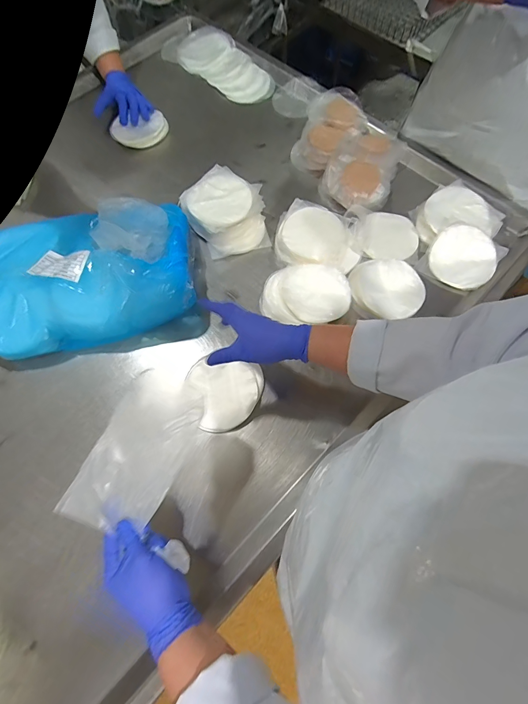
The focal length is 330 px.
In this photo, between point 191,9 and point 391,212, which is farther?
point 191,9

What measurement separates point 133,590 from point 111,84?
1.05 m

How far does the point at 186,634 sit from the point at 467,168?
923mm

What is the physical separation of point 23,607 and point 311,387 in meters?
0.54

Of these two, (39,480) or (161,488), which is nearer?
(161,488)

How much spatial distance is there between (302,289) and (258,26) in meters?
1.25

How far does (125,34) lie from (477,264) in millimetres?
1292

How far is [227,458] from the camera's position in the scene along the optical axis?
1.823ft

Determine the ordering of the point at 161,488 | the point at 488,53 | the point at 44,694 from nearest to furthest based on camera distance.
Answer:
the point at 161,488
the point at 44,694
the point at 488,53

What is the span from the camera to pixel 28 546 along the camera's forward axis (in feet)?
1.69

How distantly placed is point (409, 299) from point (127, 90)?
82.5 centimetres

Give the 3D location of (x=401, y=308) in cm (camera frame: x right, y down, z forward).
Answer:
(24.8, -7.8, 60.5)

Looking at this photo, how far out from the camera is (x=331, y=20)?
1.12 meters

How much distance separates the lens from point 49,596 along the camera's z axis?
49.8 centimetres

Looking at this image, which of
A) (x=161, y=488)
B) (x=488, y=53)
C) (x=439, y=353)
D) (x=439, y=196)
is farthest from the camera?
(x=439, y=196)

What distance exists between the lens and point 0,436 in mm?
553

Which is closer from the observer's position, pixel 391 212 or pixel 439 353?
pixel 439 353

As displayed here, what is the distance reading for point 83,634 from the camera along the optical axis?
0.49 metres

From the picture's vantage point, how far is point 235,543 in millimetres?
521

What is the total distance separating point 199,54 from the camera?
909mm

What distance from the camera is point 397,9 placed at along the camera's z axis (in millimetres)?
969

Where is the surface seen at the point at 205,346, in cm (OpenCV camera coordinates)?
(-10.9, -1.0, 62.5)

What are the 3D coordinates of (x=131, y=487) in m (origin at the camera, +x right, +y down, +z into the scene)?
(-0.161, 0.164, 0.405)
